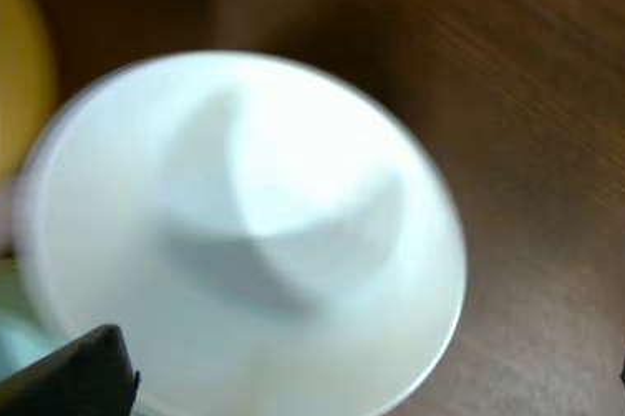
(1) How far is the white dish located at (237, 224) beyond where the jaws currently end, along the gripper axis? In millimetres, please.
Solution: 93
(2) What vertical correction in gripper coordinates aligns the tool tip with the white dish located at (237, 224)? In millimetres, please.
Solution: down 33
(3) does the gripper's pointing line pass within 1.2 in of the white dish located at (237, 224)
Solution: no
